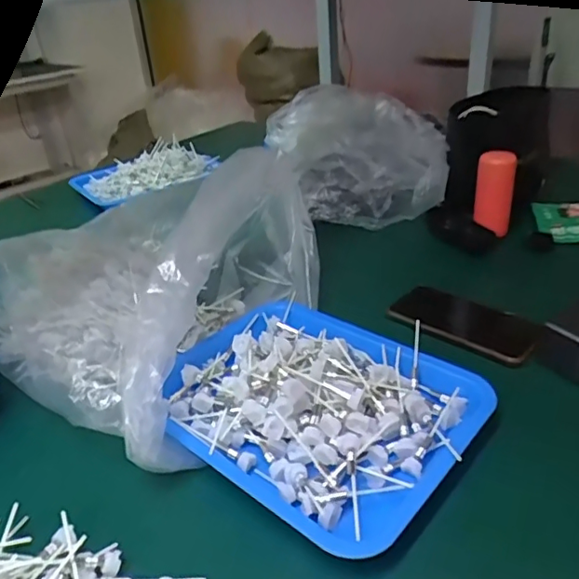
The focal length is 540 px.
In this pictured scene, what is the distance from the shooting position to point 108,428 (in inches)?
17.77

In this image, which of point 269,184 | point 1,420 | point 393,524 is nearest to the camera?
point 393,524

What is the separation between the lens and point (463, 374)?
510 millimetres

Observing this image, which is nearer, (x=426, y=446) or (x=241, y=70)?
(x=426, y=446)

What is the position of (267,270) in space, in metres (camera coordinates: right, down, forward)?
(-0.027, -0.024, 0.674)

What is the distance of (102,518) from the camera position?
0.479m

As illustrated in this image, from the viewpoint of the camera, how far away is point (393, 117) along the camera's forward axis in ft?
2.967

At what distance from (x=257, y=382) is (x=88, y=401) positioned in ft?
0.472

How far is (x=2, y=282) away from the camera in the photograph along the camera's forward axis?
26.09 inches

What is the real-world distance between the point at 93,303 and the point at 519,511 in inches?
17.95

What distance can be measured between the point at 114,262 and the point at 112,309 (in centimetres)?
7.3

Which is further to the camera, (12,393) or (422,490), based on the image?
(12,393)

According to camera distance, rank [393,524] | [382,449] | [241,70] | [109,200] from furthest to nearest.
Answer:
[241,70]
[109,200]
[382,449]
[393,524]

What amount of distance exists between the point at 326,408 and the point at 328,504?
85 millimetres

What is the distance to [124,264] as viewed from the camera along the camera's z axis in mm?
641

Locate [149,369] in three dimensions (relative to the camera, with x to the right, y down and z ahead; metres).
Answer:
(-0.112, 0.064, 0.436)

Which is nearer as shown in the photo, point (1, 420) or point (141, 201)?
point (1, 420)

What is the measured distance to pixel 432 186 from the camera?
84.8cm

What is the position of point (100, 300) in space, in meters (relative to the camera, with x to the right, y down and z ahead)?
(-0.206, 0.012, 0.593)

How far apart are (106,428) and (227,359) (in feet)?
0.516

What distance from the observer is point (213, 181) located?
605 millimetres

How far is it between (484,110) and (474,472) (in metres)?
0.630

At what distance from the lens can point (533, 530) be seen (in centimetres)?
41.0
